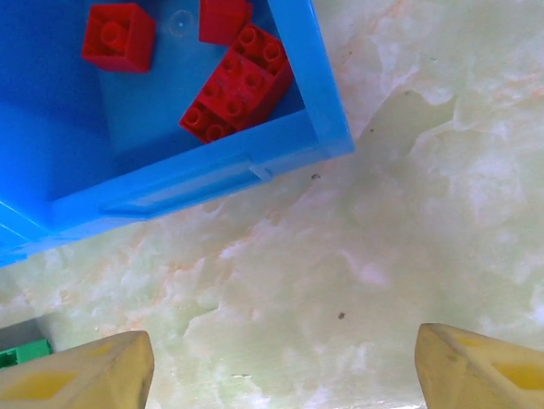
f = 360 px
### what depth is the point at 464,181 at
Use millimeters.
169 millimeters

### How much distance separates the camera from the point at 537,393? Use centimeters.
6.0 centimeters

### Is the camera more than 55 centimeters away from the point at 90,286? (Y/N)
N

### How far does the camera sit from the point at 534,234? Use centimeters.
15.9 centimeters

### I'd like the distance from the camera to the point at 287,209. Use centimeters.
19.2 centimeters

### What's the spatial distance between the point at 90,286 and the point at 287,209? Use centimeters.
13.4 centimeters

